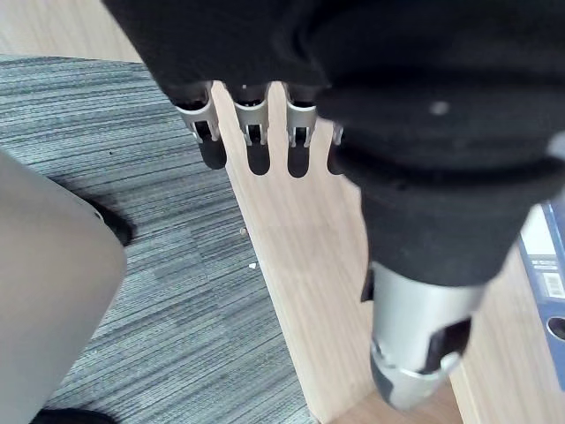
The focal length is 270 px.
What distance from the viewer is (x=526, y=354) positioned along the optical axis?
242 millimetres

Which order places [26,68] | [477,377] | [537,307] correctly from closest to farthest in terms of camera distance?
[477,377] → [537,307] → [26,68]

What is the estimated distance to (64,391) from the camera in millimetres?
464

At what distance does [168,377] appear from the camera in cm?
53.1

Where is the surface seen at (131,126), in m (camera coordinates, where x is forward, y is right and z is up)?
(0.547, -0.324, 0.188)

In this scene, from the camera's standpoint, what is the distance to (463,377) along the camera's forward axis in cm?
21.4

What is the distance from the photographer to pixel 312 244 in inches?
23.95

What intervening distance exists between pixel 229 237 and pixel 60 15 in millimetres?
448

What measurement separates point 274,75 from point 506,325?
0.286 metres

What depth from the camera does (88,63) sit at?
0.526 meters

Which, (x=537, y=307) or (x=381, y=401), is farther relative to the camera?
(x=381, y=401)

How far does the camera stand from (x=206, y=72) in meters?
0.068

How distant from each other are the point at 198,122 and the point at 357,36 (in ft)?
0.370

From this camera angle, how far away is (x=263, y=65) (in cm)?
6.2

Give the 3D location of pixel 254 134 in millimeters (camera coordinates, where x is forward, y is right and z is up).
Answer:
(169, -23, 53)

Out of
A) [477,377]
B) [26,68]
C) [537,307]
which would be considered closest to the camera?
[477,377]

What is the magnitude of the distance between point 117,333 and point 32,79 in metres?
0.496

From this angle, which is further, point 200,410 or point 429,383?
point 200,410

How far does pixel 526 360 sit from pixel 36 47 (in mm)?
771

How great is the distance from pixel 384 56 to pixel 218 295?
1.970 ft

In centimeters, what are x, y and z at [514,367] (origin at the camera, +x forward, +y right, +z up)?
(23.4, 19.4, -12.9)

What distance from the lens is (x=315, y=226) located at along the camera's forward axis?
61.5cm

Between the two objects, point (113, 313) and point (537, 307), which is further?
point (113, 313)
